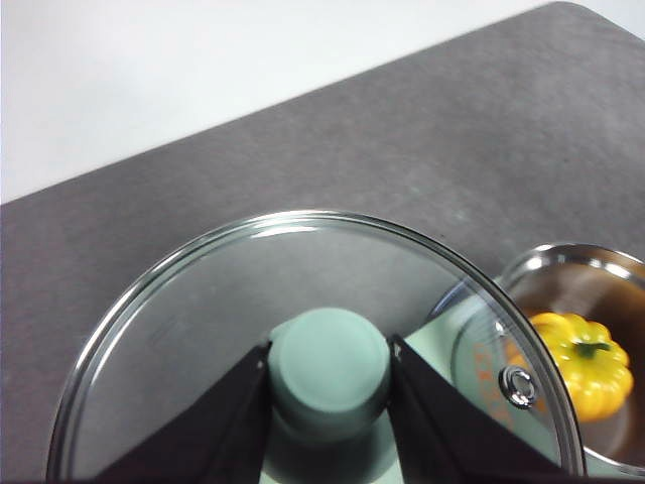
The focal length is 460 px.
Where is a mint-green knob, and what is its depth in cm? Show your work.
Position in the image: (328, 355)
Opposite edges: (328, 308), (328, 442)
Size in pixels = 442 - 308 = 134 px
Physical size ≈ 3.1 cm
Distance = focal length * physical size / size in pixels = 460 * 3.1 / 134 = 10.6 cm
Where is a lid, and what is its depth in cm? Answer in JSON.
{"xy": [214, 299], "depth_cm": 16.5}
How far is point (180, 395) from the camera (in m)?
0.15
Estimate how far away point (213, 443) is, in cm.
7.6
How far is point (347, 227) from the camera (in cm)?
18.2
